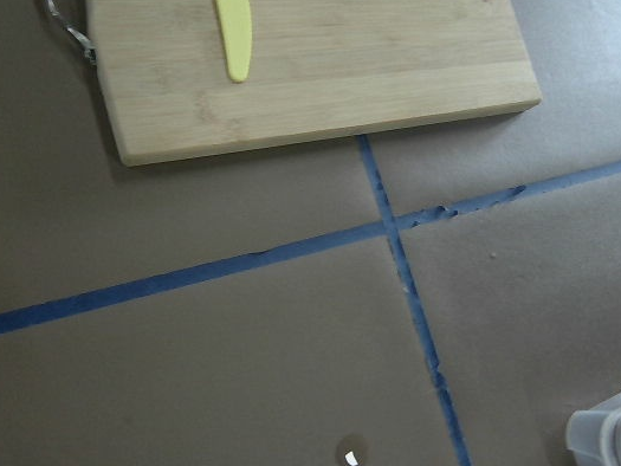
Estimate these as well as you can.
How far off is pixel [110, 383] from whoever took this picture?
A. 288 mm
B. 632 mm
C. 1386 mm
A
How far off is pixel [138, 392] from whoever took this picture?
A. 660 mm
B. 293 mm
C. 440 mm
B
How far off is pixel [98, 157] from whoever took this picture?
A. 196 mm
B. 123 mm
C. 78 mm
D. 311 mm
D
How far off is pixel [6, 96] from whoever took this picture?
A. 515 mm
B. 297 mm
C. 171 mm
B
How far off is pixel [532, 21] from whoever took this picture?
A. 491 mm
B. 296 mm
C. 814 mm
A
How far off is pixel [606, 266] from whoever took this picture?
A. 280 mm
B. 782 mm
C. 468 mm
C
